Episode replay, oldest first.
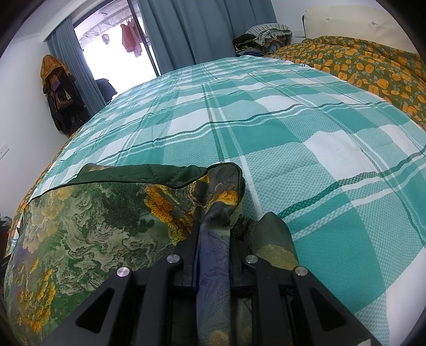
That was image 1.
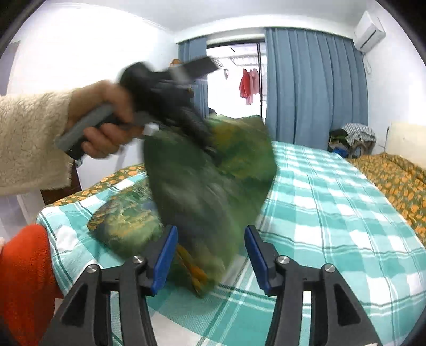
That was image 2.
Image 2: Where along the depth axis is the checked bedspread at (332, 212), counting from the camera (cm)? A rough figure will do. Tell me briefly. Its depth is about 42 cm.
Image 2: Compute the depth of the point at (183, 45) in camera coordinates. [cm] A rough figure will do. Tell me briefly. Depth: 221 cm.
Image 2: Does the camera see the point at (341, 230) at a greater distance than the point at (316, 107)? no
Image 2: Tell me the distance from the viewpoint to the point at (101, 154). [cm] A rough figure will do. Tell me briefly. About 17 cm from the camera.
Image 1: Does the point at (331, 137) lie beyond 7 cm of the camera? yes
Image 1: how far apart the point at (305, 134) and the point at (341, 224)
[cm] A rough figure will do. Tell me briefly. Looks like 13 cm.
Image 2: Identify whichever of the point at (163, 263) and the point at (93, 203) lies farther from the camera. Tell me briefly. I think the point at (93, 203).
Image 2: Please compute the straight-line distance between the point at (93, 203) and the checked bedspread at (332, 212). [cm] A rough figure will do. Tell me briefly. About 80 cm.
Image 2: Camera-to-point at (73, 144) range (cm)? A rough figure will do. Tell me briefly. Maybe 15 cm.
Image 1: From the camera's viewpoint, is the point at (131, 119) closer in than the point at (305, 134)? no
